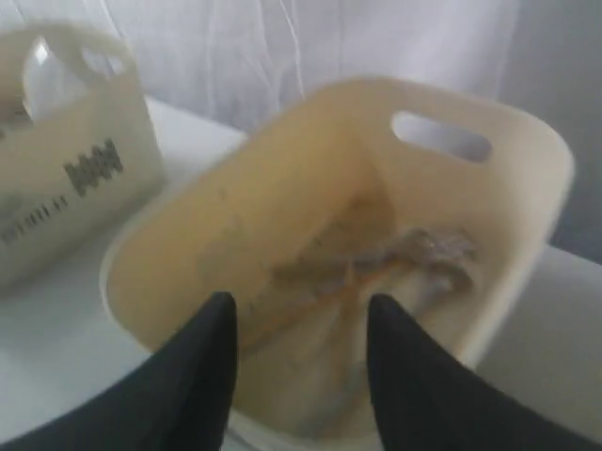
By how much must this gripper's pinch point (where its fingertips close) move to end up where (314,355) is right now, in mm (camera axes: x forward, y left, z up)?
(231, -12, -81)

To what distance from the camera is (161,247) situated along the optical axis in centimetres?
27.8

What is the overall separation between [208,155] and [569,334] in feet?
1.304

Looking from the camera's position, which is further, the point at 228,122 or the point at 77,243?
the point at 228,122

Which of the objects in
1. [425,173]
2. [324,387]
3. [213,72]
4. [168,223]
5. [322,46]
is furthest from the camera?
[213,72]

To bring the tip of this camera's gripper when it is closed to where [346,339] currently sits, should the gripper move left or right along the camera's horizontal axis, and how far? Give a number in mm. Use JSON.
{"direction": "right", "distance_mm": 36}

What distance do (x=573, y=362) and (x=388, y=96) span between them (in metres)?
0.246

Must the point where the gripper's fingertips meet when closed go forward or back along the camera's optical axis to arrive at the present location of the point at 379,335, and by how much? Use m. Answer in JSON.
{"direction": "back", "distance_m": 0.022}

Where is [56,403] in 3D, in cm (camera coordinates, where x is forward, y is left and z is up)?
(33.9, 17.6, -14.3)

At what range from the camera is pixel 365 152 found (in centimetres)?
42.4

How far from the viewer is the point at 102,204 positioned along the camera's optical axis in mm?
450

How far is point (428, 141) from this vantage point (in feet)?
1.346

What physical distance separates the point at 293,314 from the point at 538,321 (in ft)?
0.642

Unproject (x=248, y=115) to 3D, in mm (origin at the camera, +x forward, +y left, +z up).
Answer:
(653, 72, 129)

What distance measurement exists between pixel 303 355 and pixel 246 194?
0.423 feet

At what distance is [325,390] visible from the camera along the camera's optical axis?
13.04 inches

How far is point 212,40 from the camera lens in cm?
59.3

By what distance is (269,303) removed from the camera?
0.384 meters

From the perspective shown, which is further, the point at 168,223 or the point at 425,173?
the point at 425,173

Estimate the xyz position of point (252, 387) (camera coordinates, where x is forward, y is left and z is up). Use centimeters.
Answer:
(33.8, 3.4, -13.1)

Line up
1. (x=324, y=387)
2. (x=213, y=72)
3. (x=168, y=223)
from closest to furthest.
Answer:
1. (x=168, y=223)
2. (x=324, y=387)
3. (x=213, y=72)

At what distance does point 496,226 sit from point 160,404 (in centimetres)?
34.7

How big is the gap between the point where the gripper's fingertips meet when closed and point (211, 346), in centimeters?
3.4

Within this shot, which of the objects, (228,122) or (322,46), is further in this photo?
(228,122)

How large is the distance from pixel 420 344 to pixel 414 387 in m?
0.016

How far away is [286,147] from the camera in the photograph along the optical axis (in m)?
0.361

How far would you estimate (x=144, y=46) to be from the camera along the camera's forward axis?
2.181 ft
